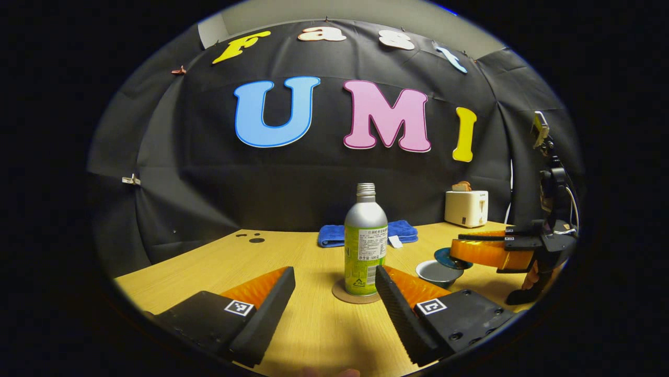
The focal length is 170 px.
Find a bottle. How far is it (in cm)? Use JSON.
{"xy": [366, 223], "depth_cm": 19.6}
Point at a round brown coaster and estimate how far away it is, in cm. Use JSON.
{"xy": [342, 295], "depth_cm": 21.5}
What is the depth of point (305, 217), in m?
0.555
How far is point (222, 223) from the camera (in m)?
0.515
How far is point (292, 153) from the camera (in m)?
0.503
